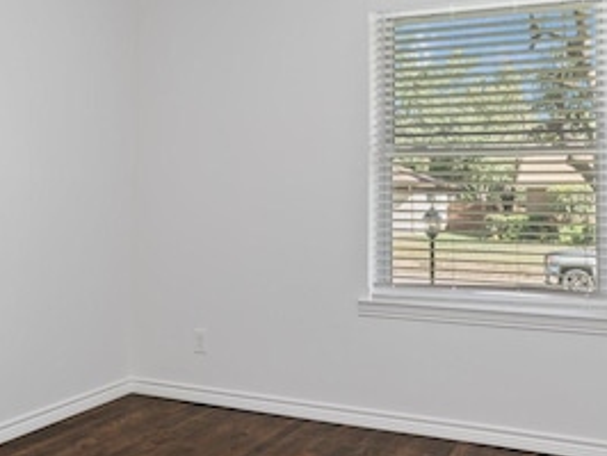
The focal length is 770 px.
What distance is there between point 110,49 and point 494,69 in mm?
2103

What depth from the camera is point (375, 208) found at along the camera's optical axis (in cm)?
396

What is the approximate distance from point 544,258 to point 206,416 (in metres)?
1.90

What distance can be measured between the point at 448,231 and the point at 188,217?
147cm

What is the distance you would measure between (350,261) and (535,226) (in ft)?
3.01

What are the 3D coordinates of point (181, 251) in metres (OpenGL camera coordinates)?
(-0.71, -0.14, -4.39)

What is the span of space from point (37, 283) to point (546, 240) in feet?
8.16

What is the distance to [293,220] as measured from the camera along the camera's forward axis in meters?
4.10

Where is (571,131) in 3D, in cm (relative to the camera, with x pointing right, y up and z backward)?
(122, 45, -357)

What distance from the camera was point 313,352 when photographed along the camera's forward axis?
13.3 ft

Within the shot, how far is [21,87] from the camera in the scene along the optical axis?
3.69 m

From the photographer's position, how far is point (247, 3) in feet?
13.8

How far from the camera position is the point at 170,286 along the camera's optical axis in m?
4.41

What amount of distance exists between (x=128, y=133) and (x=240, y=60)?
31.6 inches

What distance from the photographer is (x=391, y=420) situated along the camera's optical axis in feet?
12.7

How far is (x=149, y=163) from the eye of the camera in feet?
14.6

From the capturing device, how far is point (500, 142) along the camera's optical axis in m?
3.70

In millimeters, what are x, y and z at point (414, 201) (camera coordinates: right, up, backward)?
(554, 133, -3907)
